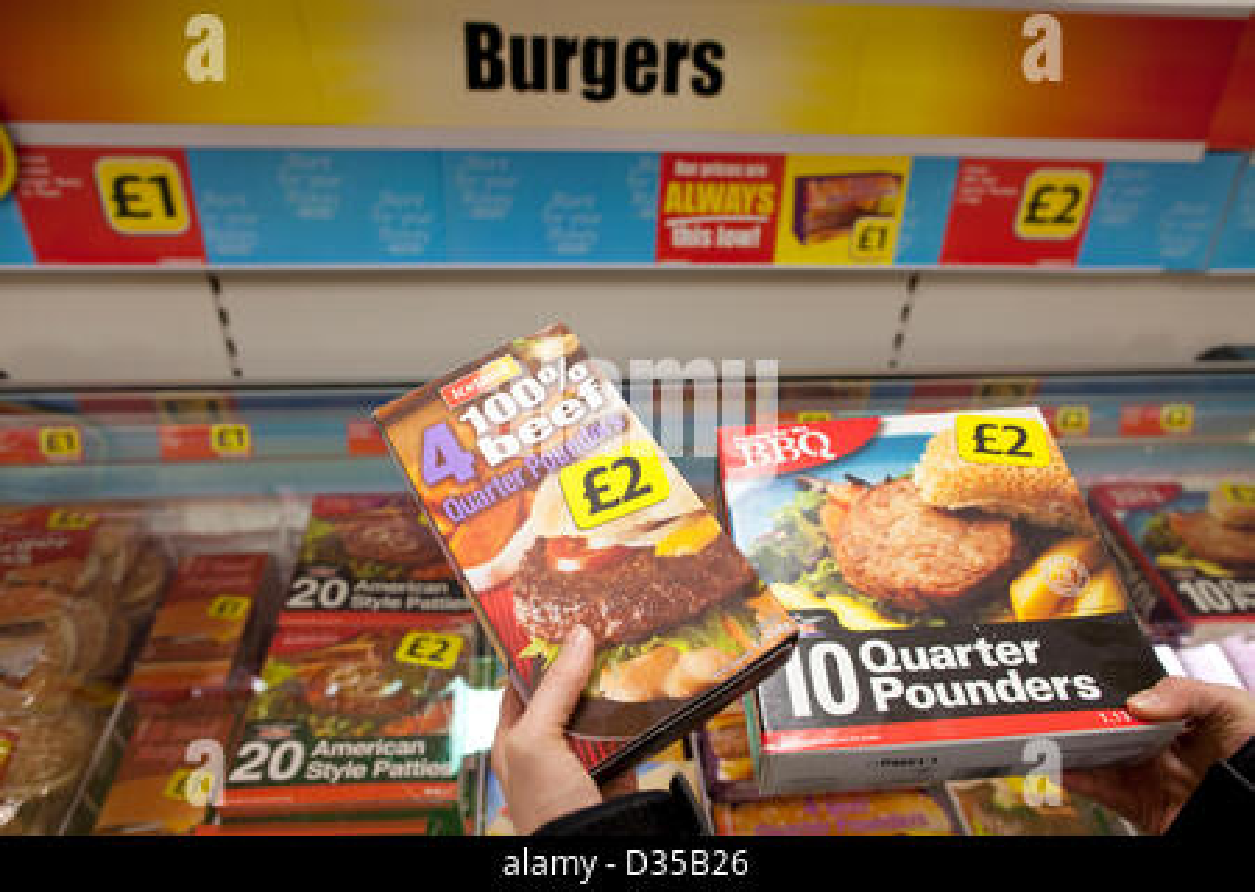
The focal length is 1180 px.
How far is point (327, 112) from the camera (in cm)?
83.3
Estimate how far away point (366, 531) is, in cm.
92.9
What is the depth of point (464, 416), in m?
0.691
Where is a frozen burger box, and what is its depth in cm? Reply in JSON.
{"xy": [932, 600], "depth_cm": 68.5}
